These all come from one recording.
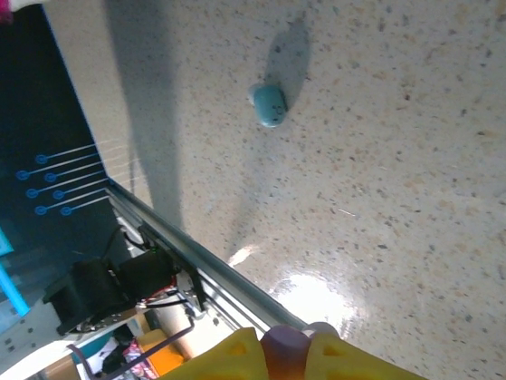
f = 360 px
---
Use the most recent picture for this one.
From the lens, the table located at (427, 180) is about 140 millimeters away.
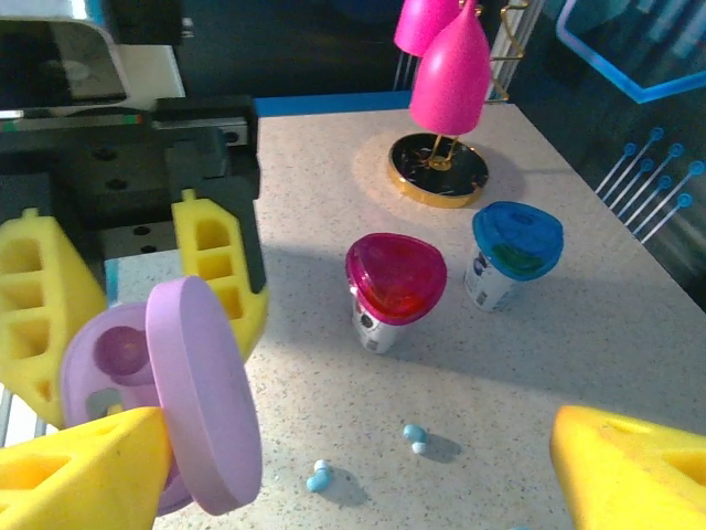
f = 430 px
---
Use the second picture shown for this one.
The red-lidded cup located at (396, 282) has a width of 85 millimeters.
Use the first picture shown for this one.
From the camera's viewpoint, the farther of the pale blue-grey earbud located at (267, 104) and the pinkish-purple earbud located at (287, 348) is the pale blue-grey earbud.
